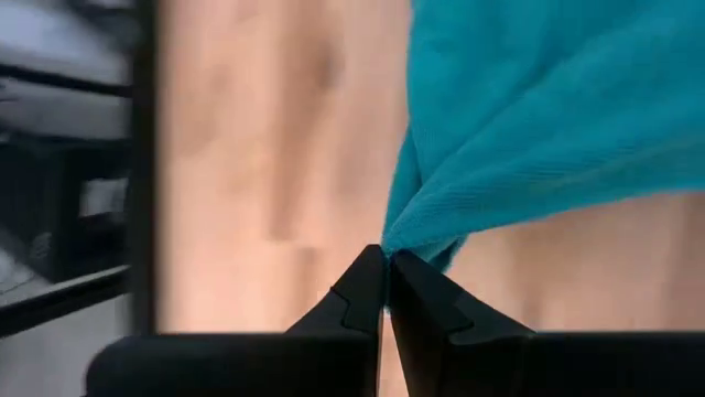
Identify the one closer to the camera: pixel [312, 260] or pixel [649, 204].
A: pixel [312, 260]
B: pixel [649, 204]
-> B: pixel [649, 204]
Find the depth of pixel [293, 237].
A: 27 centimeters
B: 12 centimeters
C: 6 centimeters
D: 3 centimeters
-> A: 27 centimeters
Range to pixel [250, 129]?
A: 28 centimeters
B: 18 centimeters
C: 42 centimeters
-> A: 28 centimeters
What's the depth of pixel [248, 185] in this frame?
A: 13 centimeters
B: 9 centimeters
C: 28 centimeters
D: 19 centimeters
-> C: 28 centimeters
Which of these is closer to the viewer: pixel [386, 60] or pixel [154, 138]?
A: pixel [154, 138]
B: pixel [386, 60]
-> B: pixel [386, 60]
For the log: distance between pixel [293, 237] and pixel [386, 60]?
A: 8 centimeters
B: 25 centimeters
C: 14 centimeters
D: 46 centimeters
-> C: 14 centimeters
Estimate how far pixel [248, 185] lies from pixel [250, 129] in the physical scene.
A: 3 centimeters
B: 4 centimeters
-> B: 4 centimeters
